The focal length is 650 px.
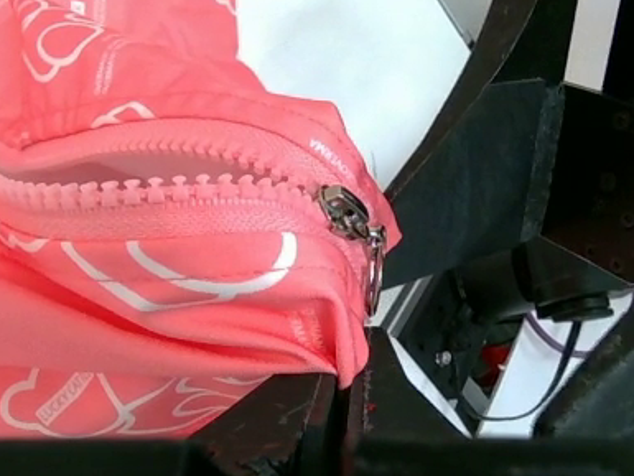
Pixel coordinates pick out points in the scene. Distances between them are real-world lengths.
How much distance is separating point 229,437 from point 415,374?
392 millimetres

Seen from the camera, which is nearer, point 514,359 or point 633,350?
point 633,350

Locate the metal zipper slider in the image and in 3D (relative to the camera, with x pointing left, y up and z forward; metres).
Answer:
(344, 213), at (-0.005, 0.004, 0.121)

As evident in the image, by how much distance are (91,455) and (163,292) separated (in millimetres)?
84

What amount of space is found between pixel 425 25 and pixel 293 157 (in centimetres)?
51.7

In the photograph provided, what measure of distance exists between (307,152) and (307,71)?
369 mm

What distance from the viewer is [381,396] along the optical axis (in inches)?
3.82

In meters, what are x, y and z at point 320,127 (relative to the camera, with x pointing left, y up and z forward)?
(-0.001, 0.022, 0.129)

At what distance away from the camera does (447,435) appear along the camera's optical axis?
79 mm

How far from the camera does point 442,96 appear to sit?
0.583 meters

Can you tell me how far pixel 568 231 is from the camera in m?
0.201

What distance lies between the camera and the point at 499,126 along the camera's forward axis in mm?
178

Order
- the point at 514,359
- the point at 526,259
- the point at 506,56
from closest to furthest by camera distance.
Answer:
1. the point at 506,56
2. the point at 526,259
3. the point at 514,359

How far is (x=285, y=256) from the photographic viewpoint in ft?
0.361

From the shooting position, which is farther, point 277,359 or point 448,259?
point 448,259

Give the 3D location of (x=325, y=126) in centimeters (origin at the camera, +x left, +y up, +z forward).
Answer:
(-0.2, 2.2, 13.0)

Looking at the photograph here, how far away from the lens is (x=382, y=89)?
0.528 metres

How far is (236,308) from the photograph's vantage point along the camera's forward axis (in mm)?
113
